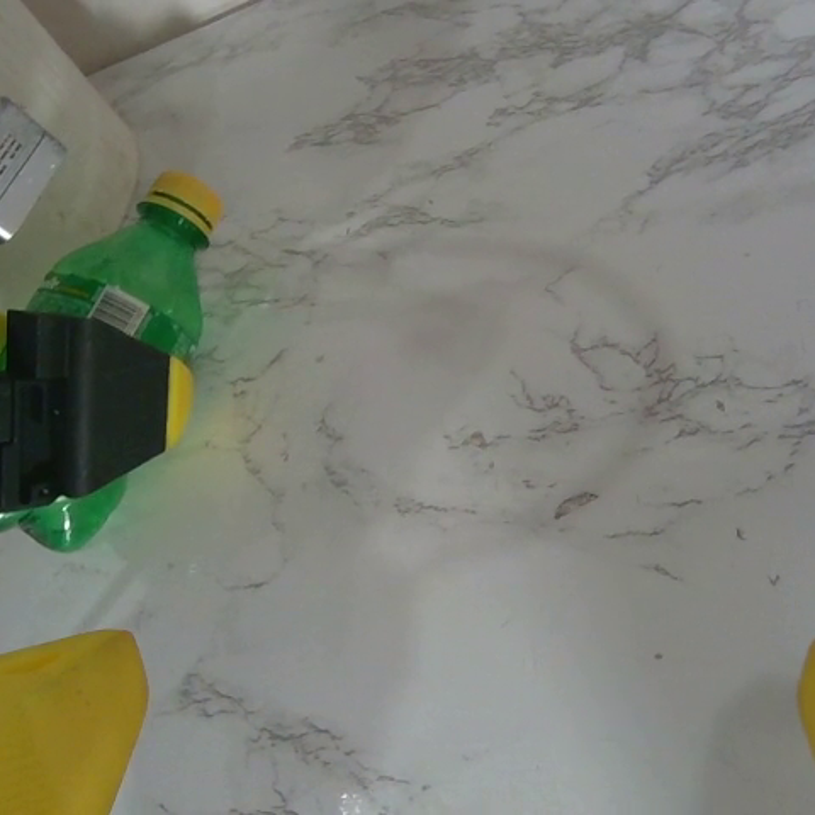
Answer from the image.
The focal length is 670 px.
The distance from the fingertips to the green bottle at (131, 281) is 23 cm.
